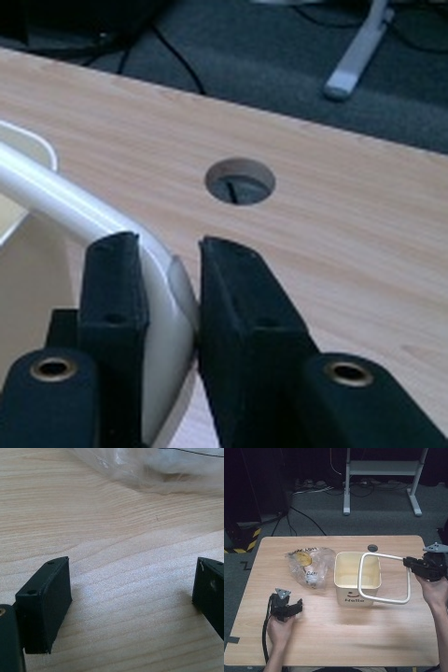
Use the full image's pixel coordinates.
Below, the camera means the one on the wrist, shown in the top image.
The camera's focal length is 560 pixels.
**Estimate depth: the surface at 336,220. Use cm. Round it.**
39 centimetres.

**I need to know if the surface at 217,86 is closer than 100 centimetres to the camera.**
Nope.

**Could you check which is nearer to the camera, the surface at 353,161 or the surface at 3,57?**
The surface at 353,161.

**distance camera the surface at 217,142
Use cm. Round it.**
44 centimetres.

**Figure out whether the surface at 286,223 or the surface at 148,68 is nearer the camera.**
The surface at 286,223.

**Distance between the surface at 286,223 and the surface at 353,161 please
Use cm. Round it.**
8 centimetres.

